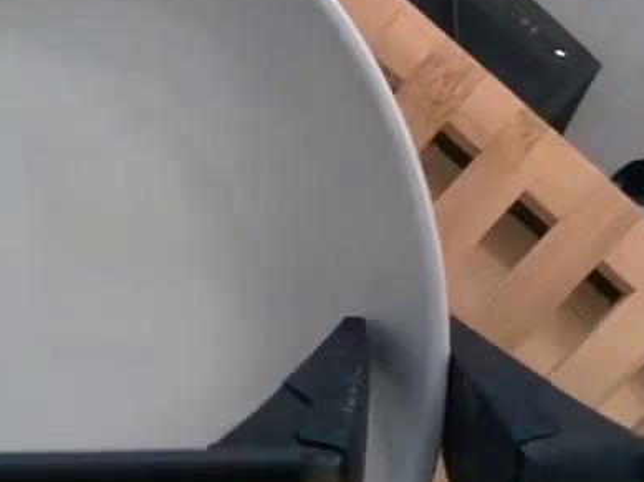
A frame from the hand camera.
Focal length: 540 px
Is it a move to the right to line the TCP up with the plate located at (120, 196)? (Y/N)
N
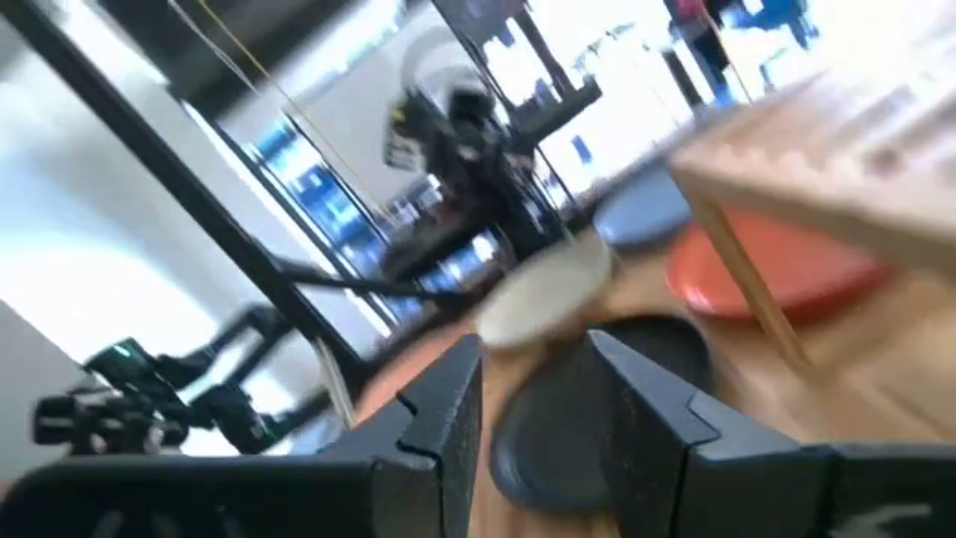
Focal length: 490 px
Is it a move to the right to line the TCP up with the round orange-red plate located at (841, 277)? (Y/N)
Y
